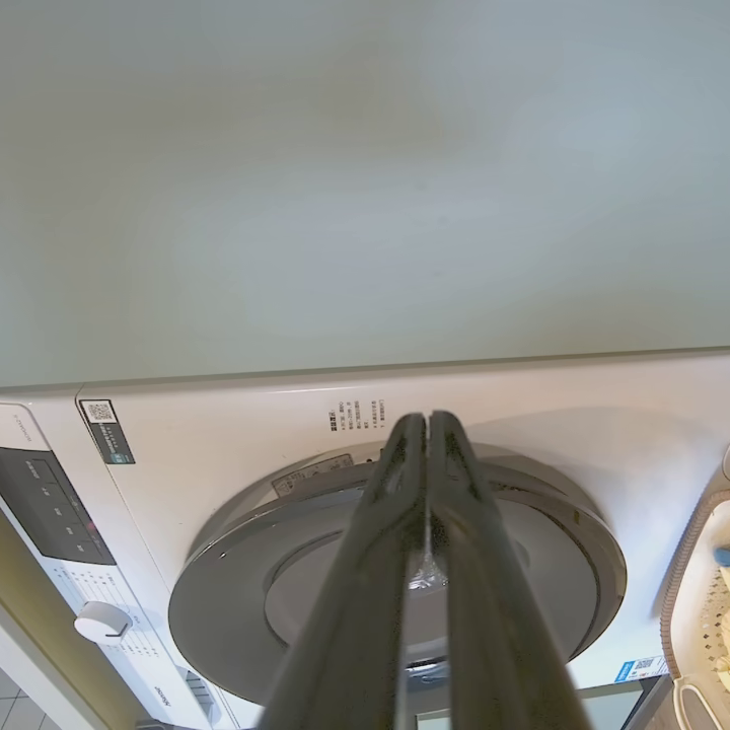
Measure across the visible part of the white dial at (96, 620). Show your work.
Real span: about 5.2 cm
Edge pixels: (79, 611), (124, 634)
Span in pixels = sqrt((124 - 79)^2 + (634 - 611)^2) = 51 px
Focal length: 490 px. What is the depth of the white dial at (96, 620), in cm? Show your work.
Depth = focal length * real span / span in pixels = 490 * 5.2 / 51 = 50.0 cm
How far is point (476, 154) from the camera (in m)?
0.310
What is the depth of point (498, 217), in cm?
33.2
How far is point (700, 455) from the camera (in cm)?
48.0
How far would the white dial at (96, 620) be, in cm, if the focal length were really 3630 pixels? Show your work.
Depth = focal length * real span / span in pixels = 3630 * 5.2 / 51 = 370.1 cm
